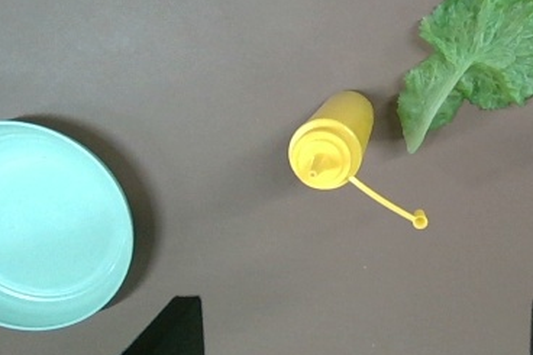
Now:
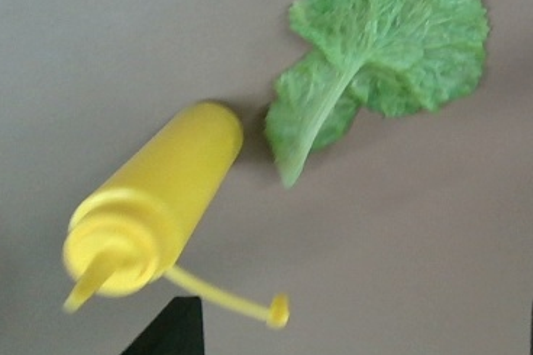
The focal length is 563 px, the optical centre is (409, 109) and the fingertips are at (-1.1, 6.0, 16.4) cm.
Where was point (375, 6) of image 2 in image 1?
[483, 22]
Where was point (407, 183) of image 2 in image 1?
[495, 164]
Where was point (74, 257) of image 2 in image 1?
[301, 156]
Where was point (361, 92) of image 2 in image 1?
[467, 86]
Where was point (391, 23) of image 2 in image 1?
[493, 35]
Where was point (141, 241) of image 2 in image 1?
[342, 150]
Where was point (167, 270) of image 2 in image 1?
[351, 178]
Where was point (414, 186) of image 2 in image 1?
[500, 166]
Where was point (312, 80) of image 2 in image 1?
[433, 74]
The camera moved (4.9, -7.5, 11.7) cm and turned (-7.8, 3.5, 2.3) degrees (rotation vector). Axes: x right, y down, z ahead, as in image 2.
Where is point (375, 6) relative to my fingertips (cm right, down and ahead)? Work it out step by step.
Match in image 1: (483, 22)
Lens distortion: small
With the camera's turn undone = (483, 22) rotated by (7.8, -3.5, -2.3) degrees = (445, -60)
Parallax in x = 445 - 375 = 70 px
Pixels from centre = 445 - 409 = 36 px
Depth = (focal length * move right - pixels from centre * move ahead) / parallax = (563 * 4.9 - 36 * 11.7) / 70 = (2758.7 - 421.2) / 70 = 2337.5 / 70 = 33.4 cm
Right of the camera = (x - centre x) * depth / focal length = (375 - 409) * 33.4 / 563 = -2.0 cm
Down from the camera = (y - centre y) * depth / focal length = (6 - 109) * 33.4 / 563 = -6.1 cm
From the fingertips = (right, down, depth) - fingertips = (-2.0, -6.1, 33.4) - (-1.1, 6.0, 16.4) = (-0.9, -12.1, 17.0) cm
Is that point where the fingertips would close? no
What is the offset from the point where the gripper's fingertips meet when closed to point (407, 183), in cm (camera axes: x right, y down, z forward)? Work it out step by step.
Match in image 1: (495, 164)
Lens distortion: small
With the camera's turn undone = (495, 164) rotated by (7.8, -3.5, -2.3) degrees = (460, 84)
Parallax in y = 84 - 183 = -99 px
Pixels from centre = 84 - 109 = -25 px
Depth = (focal length * move down - pixels from centre * move ahead) / parallax = (563 * (-7.5) - (-25) * 11.7) / (-99) = (-4222.5 - (-292.5)) / (-99) = -3930 / (-99) = 39.7 cm
Right of the camera = (x - centre x) * depth / focal length = (407 - 409) * 39.7 / 563 = -0.1 cm
Down from the camera = (y - centre y) * depth / focal length = (183 - 109) * 39.7 / 563 = 5.2 cm
From the fingertips = (right, down, depth) - fingertips = (-0.1, 5.2, 39.7) - (-1.1, 6.0, 16.4) = (1.0, -0.8, 23.3) cm
Is that point where the fingertips would close? no
